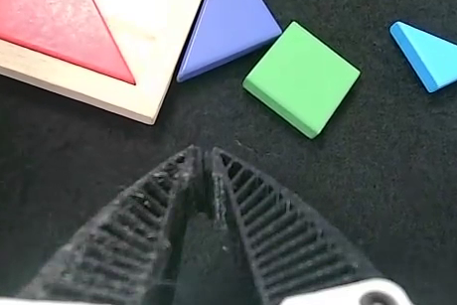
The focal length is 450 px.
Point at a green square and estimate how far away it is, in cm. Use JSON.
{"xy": [302, 80], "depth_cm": 17.7}
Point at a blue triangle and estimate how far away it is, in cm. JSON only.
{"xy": [441, 63], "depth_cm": 19.7}
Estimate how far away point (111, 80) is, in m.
0.164
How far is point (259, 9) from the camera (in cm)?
18.6
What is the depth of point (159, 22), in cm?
17.8
